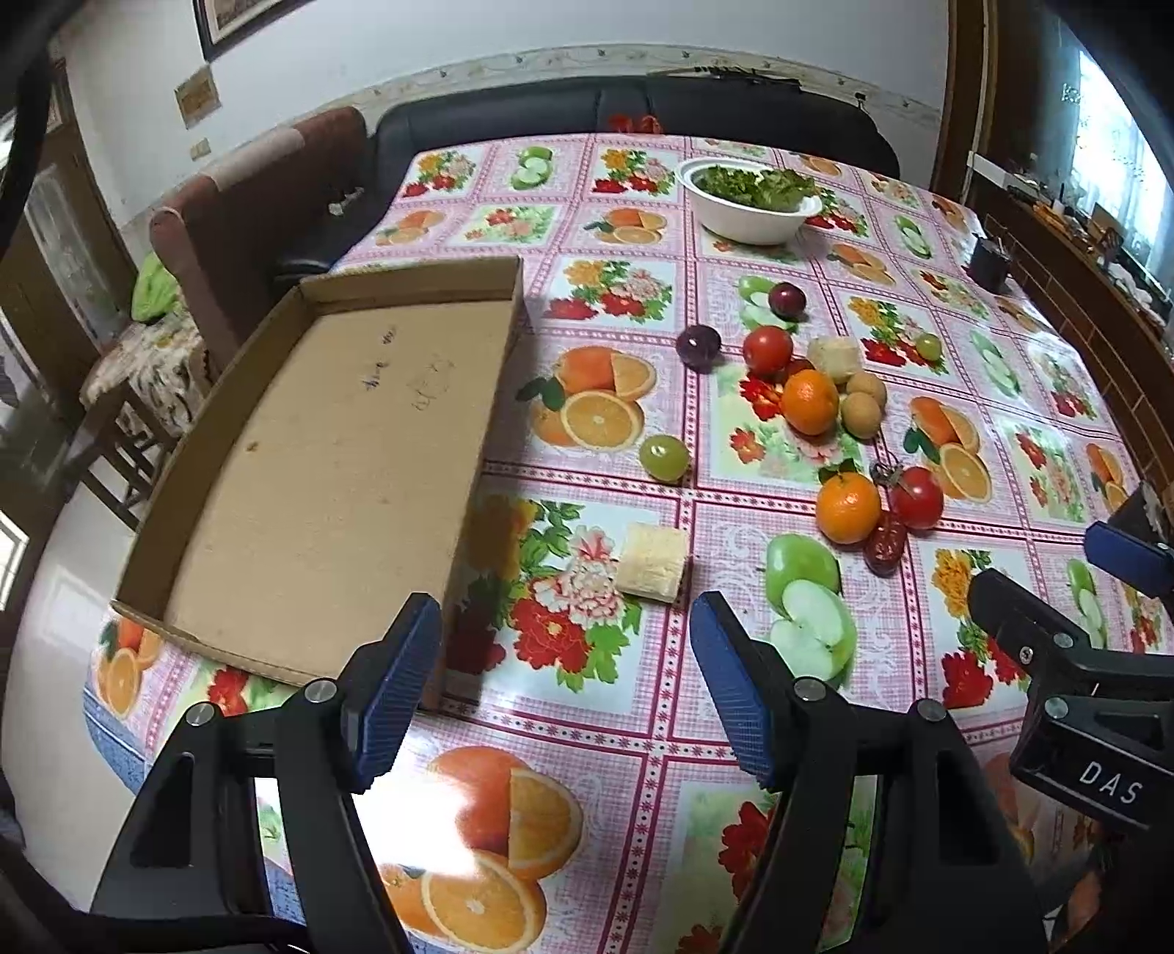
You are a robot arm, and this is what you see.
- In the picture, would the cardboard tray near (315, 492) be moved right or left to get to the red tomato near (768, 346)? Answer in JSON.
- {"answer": "right"}
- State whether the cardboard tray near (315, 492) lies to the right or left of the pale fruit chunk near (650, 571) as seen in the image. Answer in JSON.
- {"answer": "left"}
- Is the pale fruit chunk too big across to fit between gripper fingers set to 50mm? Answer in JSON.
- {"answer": false}
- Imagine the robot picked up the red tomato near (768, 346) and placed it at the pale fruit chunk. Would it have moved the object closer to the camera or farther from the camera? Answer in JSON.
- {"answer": "closer"}
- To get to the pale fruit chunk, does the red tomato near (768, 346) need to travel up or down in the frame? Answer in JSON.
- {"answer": "down"}
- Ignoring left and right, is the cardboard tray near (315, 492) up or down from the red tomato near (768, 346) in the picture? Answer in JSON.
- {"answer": "down"}
